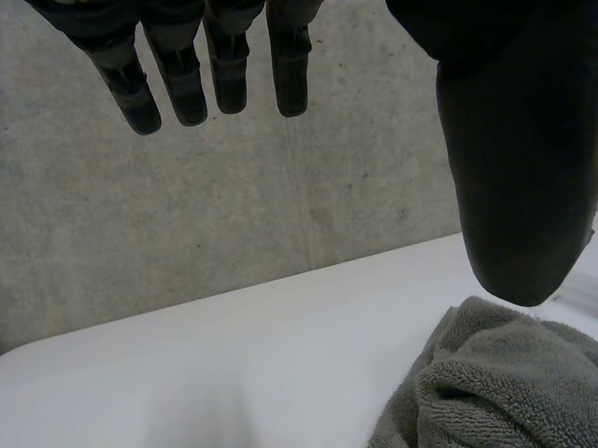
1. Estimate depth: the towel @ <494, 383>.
230 millimeters
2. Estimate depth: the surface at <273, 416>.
362 millimeters
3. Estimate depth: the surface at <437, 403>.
249 millimeters
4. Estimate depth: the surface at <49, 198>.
590 millimeters
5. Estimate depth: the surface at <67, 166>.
589 millimeters
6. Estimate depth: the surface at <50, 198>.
591 millimeters
